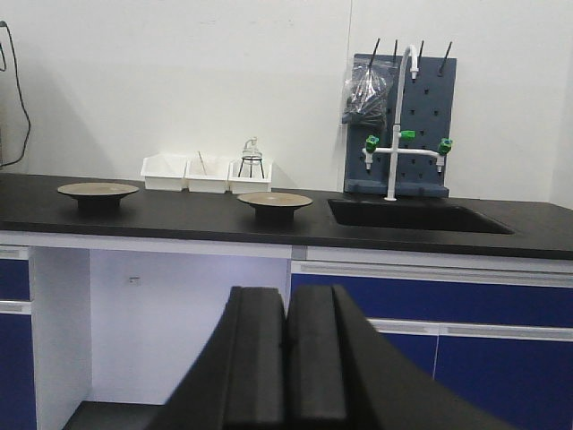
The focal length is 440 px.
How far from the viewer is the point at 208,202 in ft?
4.71

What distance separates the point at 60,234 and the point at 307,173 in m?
0.97

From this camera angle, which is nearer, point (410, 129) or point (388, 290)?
point (388, 290)

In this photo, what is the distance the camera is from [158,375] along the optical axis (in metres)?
1.56

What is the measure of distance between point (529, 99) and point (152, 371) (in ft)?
5.71

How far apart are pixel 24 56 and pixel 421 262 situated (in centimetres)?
164.2

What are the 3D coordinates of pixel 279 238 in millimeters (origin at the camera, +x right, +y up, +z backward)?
(-15, -90, -1083)

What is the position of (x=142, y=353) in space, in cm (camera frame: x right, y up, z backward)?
(-49.3, -52.2, -154.4)

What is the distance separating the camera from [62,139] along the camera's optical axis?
5.856 feet

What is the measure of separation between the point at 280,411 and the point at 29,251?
48.55 inches

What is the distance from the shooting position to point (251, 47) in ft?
5.62

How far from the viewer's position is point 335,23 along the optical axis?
1.69m

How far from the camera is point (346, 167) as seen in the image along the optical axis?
1.76m

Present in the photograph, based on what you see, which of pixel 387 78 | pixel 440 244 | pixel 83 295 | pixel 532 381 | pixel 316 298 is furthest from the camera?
pixel 387 78

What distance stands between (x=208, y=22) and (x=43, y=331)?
1.20 metres

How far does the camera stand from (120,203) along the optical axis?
1.34 meters

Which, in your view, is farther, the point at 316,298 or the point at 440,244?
the point at 440,244

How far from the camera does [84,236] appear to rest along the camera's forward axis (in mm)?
1087

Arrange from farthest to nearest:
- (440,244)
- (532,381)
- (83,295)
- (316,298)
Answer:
1. (83,295)
2. (532,381)
3. (440,244)
4. (316,298)

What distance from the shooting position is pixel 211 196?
1527 millimetres

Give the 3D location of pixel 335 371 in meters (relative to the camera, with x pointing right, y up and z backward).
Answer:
(0.009, -0.031, -0.083)

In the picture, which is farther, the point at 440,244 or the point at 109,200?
the point at 109,200

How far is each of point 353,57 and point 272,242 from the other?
3.090ft
